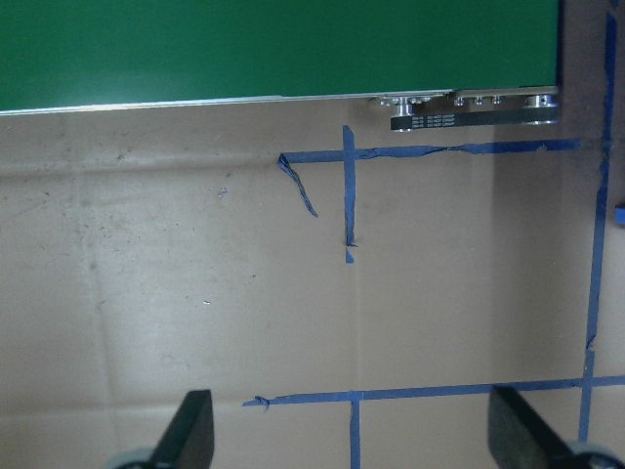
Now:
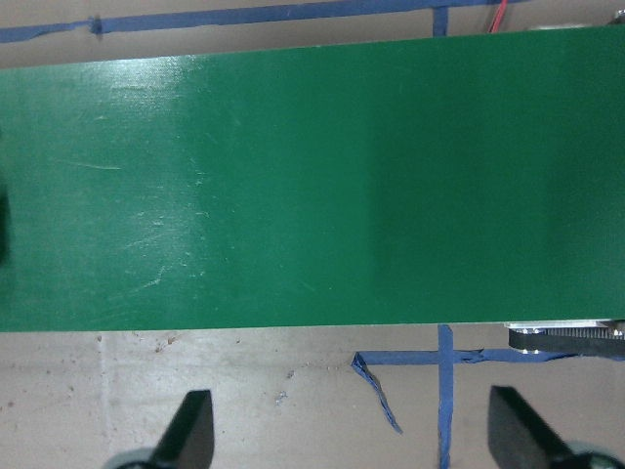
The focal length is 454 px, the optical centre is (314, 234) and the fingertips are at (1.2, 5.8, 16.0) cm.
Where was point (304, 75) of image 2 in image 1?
out of view
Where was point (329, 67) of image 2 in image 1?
out of view
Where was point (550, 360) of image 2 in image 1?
[426, 154]
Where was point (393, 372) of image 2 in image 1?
[309, 169]
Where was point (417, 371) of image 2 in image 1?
[328, 167]
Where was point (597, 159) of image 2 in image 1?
out of view
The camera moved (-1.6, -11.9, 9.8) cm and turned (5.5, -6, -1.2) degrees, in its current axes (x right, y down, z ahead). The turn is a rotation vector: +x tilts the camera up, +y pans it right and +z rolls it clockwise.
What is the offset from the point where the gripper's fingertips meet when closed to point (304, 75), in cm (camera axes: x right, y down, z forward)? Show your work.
Same point in image 1: out of view, so can't triangulate
Depth: about 24.2 cm
Right of the camera = (x - centre x) * depth / focal length = (304 - 314) * 24.2 / 454 = -0.5 cm
Down from the camera = (y - centre y) * depth / focal length = (75 - 234) * 24.2 / 454 = -8.5 cm
Offset = (right, down, depth) - fingertips = (-0.5, -8.5, 24.2) - (1.2, 5.8, 16.0) = (-1.7, -14.3, 8.2) cm
Between the fingers? no
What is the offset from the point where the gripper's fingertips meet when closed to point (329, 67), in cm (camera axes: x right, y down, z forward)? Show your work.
Same point in image 1: out of view, so can't triangulate
Depth: about 24.0 cm
Right of the camera = (x - centre x) * depth / focal length = (329 - 314) * 24.0 / 454 = 0.8 cm
Down from the camera = (y - centre y) * depth / focal length = (67 - 234) * 24.0 / 454 = -8.8 cm
Offset = (right, down, depth) - fingertips = (0.8, -8.8, 24.0) - (1.2, 5.8, 16.0) = (-0.4, -14.6, 8.0) cm
Between the fingers? no
